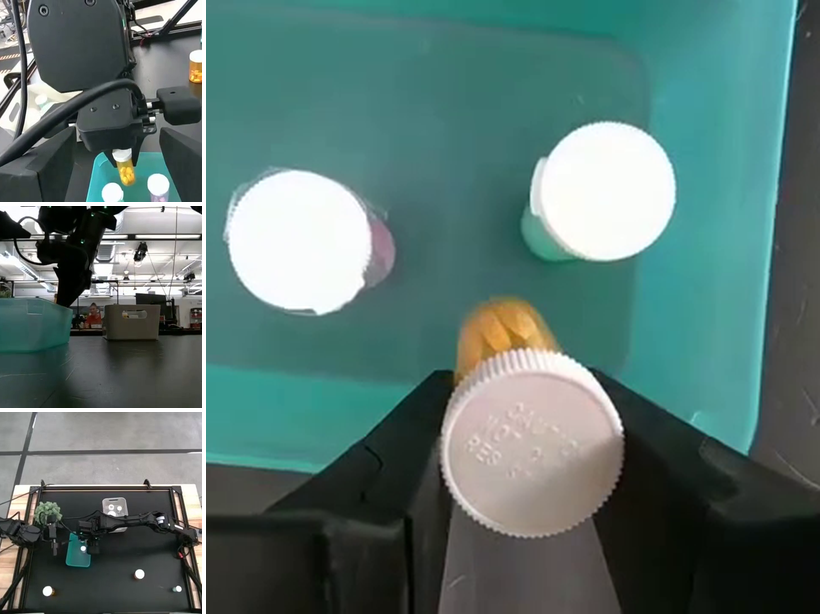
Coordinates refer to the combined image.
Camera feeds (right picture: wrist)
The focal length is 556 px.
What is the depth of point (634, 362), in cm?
15.1
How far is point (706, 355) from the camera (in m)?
0.11
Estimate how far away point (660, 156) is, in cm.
9.8
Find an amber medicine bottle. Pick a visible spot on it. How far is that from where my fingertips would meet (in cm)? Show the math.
Where the fingertips would meet: at (526, 399), depth ≈ 10.9 cm
Amber medicine bottle: at (531, 437), depth ≈ 7.3 cm
Forward = object depth − fingertip depth = 7.3 − 10.9 = -3.6 cm
Right of the fingertips ≈ -0.3 cm
Down from the fingertips ≈ -0.1 cm
Total distance = √(forward² + right² + down²) = √((-3.6)² + (-0.3)² + (-0.1)²) = 3.6 cm
